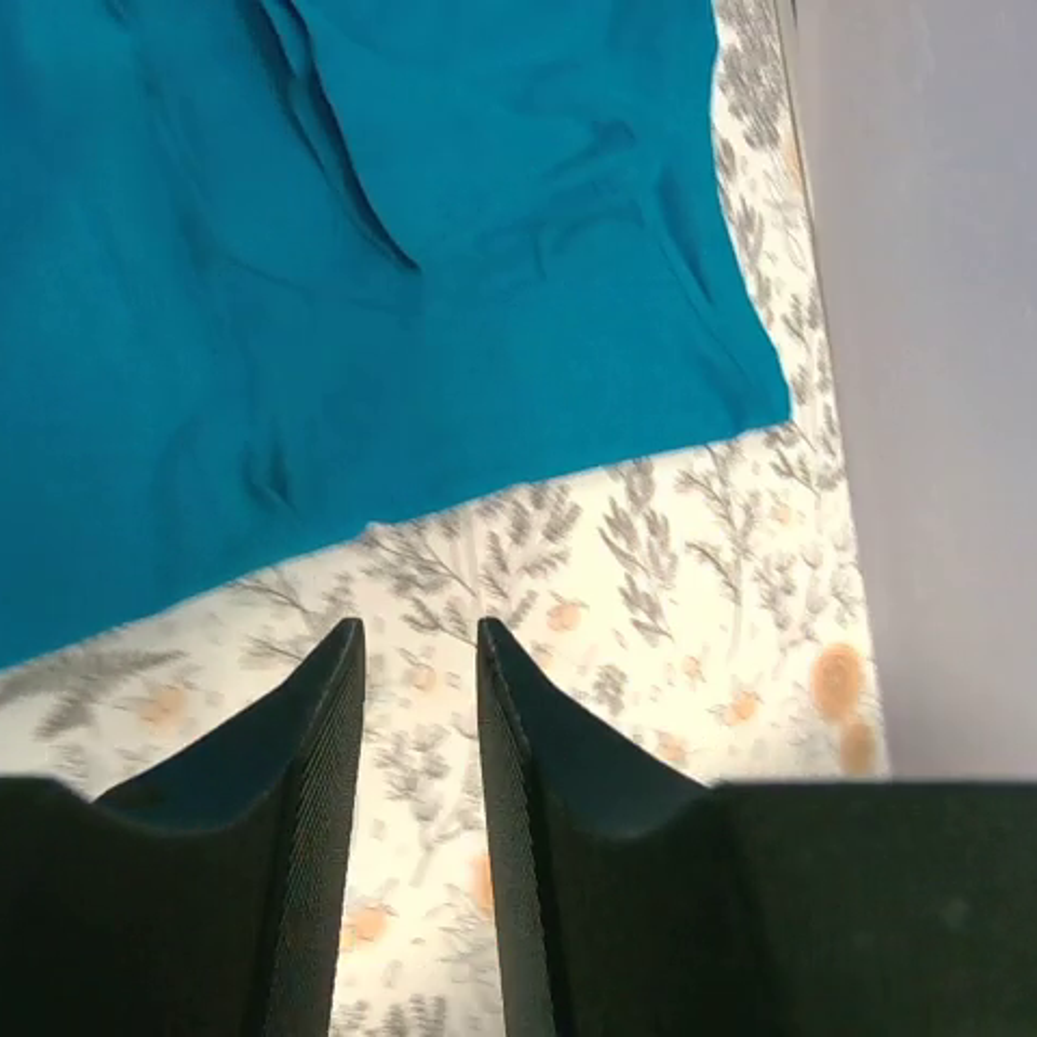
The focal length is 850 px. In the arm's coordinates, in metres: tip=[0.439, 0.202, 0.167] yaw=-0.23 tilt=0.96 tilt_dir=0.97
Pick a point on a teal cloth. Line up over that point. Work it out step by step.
Teal cloth: at (135, 297)
Where the gripper would land: (223, 585)
Offset right in the image ≈ -0.028 m
Offset up in the image ≈ 0.090 m
Image right, in the arm's axes = (cos(yaw), sin(yaw)) = (cos(-0.23), sin(-0.23)) = (0.974, -0.228)
Image up, in the arm's axes = (-sin(yaw), cos(yaw)) = (0.228, 0.974)
Move = offset right × image right + offset up × image up = -0.028 × (0.974, -0.228) + 0.090 × (0.228, 0.974) = (-0.007, 0.094) m
Target = tip + move = (0.439, 0.202) + (-0.007, 0.094) = (0.432, 0.296) m
Distance to move = √((-0.007)² + 0.094²) = 0.094 m
Already lined up (within 0.02 m)? 0.094 ≥ 0.02, so no
